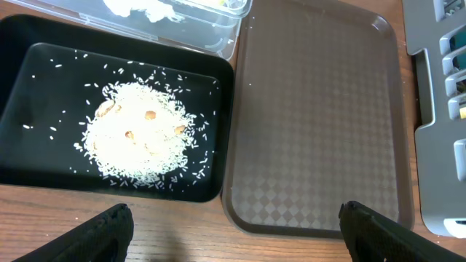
Tell me whether the jaws would still fall short of the black tray at (39, 41) once pushed 5 inches along their axis. (yes/no)
Answer: yes
Left or right: which way must the jaws travel to line up with the black tray at (39, 41)?
Answer: That's left.
Which vertical adjustment, up or down in the camera picture, aims the jaws straight at the black tray at (39, 41)?
Answer: Go up to aim at the black tray at (39, 41).
